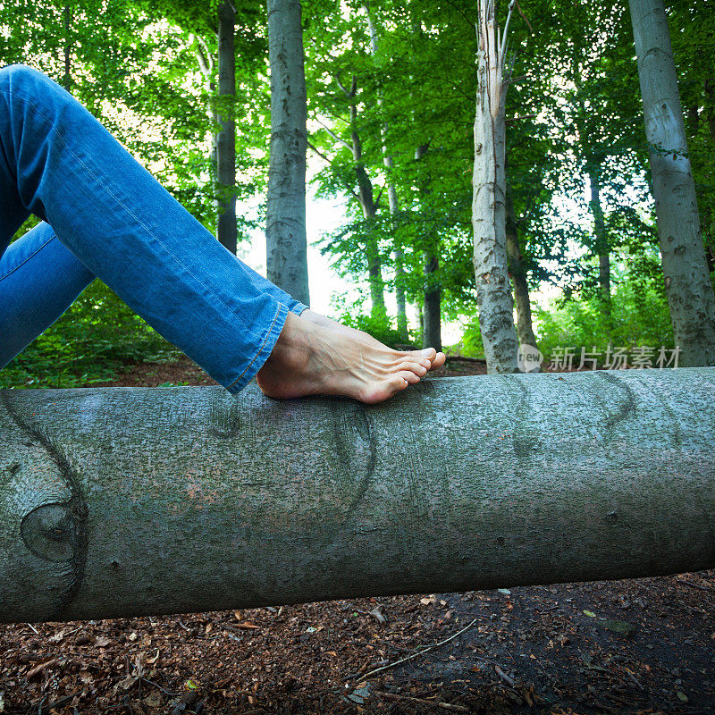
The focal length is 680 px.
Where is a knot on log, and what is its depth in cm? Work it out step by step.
Location: (52, 532)
Edge pixels: (24, 517), (79, 546)
Size in pixels = sqrt((79 - 24)^2 + (546 - 517)^2) = 62 px
Actual size ≈ 8.5 cm
Depth = focal length * actual size / size in pixels = 680 * 8.5 / 62 = 93.2 cm
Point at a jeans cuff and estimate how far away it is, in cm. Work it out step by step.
Location: (261, 351)
Edge pixels: (234, 394), (287, 308)
Size in pixels = sqrt((287 - 234)^2 + (394 - 308)^2) = 101 px
Actual size ≈ 15.0 cm
Depth = focal length * actual size / size in pixels = 680 * 15.0 / 101 = 101.0 cm
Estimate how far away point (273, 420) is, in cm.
102.5
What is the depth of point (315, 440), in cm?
101.0
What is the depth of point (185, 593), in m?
0.982
